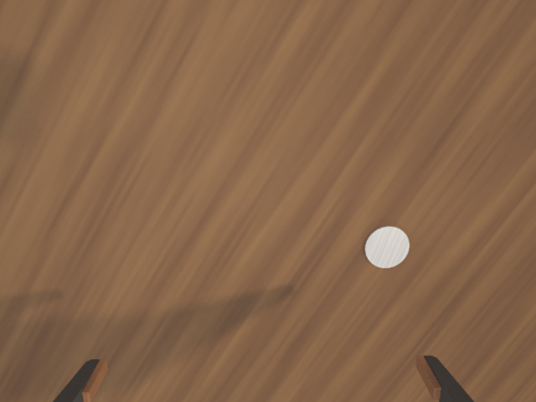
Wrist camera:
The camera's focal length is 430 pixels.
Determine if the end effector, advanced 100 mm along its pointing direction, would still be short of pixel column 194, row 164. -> no
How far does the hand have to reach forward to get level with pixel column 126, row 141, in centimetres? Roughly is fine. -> 7 cm
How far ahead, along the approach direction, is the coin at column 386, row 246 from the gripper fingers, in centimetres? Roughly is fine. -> 8 cm
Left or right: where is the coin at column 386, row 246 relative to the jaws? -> right
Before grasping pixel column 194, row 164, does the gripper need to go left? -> yes
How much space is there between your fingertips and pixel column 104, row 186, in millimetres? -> 112 mm
